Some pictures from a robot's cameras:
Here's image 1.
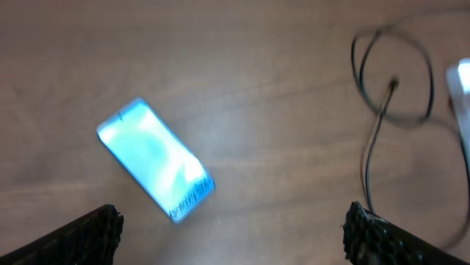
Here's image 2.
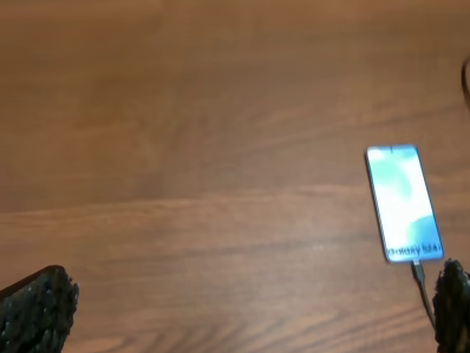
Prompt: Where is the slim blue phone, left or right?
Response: Right.

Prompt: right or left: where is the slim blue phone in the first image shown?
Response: Left.

